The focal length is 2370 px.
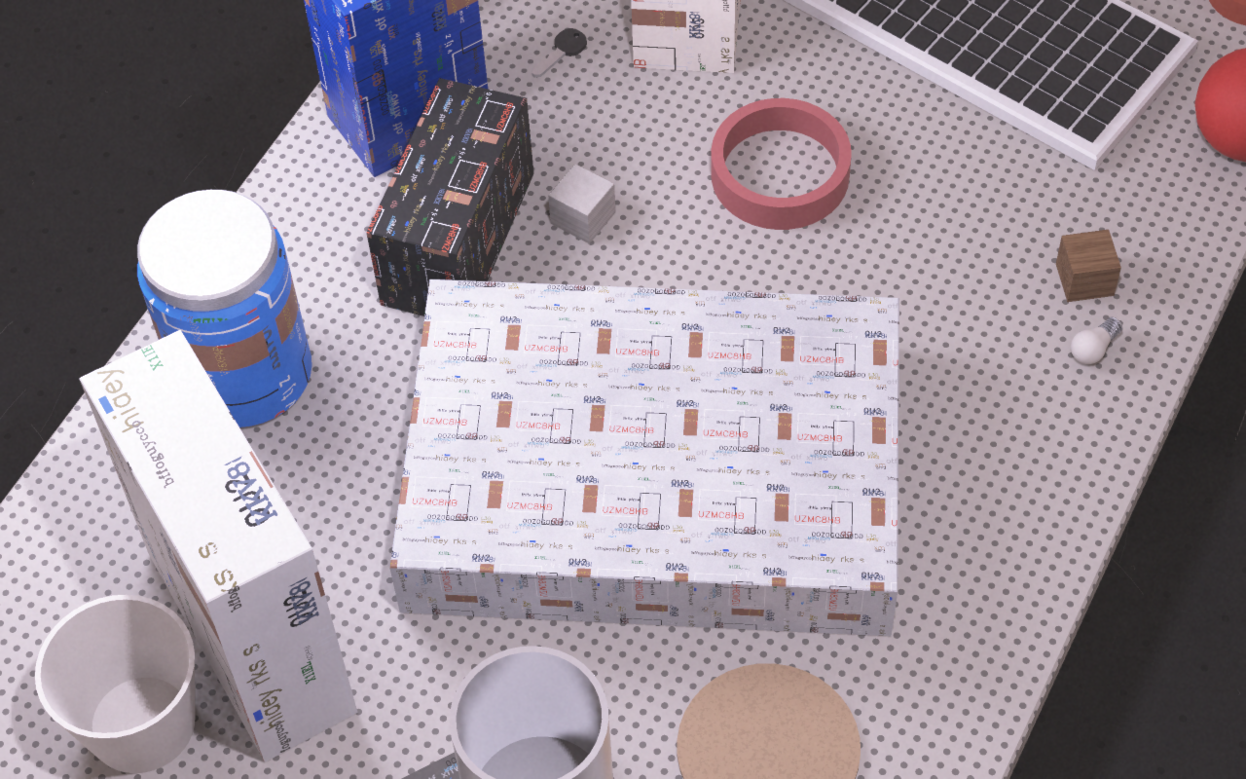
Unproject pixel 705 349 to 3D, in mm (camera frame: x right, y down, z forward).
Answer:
(50, -24, 1431)

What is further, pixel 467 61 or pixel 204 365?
pixel 467 61

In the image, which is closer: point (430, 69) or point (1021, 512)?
point (1021, 512)

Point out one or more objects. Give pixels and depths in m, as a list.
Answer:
- box (452, 194): 1.472 m
- bulb (1094, 341): 1.468 m

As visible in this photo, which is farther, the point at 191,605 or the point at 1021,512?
the point at 1021,512

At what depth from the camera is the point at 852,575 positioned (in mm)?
1343

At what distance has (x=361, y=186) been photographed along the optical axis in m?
1.58

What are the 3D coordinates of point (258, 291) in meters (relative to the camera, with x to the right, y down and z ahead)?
(-0.212, -0.057, 1.380)

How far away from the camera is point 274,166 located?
62.57 inches

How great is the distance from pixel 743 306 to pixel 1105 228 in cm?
26.3

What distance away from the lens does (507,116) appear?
1.50 meters

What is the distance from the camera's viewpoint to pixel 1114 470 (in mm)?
1441

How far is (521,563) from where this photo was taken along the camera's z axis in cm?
135.3

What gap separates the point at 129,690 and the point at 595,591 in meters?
0.28

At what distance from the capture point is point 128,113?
256.1cm

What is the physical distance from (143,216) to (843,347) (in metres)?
1.24

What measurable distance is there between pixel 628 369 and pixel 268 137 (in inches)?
47.42

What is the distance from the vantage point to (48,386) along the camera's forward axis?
2369 millimetres
